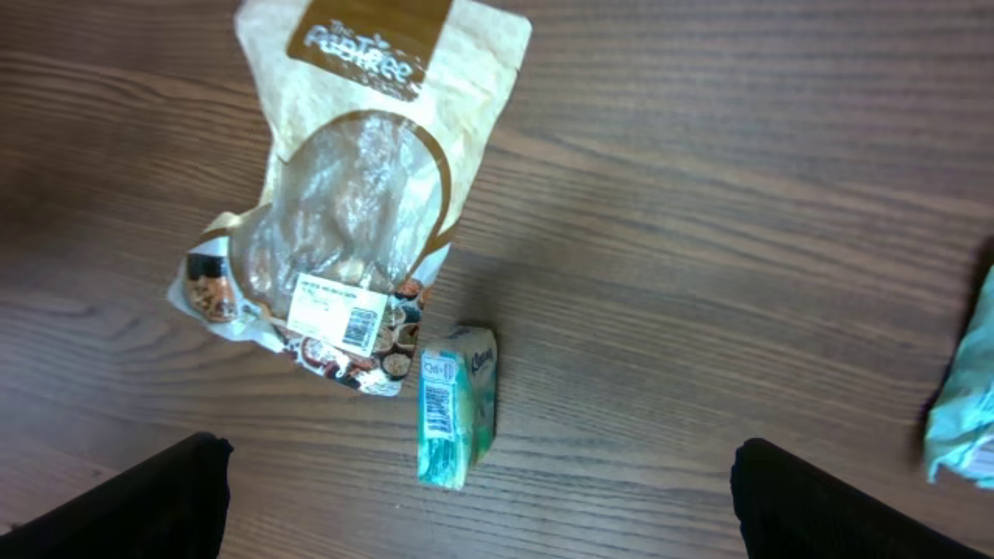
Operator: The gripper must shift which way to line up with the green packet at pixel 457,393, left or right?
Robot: left
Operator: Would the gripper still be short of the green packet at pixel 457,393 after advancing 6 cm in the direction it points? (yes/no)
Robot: yes
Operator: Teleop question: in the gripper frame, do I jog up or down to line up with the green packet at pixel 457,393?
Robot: down
